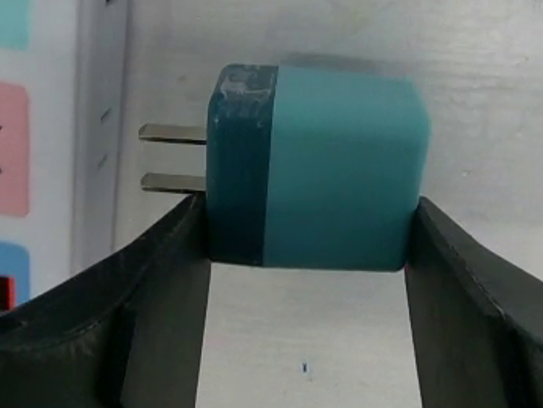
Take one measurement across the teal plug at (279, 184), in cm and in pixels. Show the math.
Actual span ≈ 4.2 cm
Edge pixels: (273, 265), (290, 69)
Apparent span = √((290 − 273)² + (265 − 69)²) = 197 px
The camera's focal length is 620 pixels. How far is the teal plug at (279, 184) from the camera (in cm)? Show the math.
Distance = focal length × actual span / apparent span = 620 × 4.2 / 197 = 13.2 cm
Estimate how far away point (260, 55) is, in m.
0.16
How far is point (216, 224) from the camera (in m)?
0.13
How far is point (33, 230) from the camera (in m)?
0.15
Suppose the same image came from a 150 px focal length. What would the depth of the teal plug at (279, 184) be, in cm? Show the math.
Distance = focal length × actual span / apparent span = 150 × 4.2 / 197 = 3.2 cm
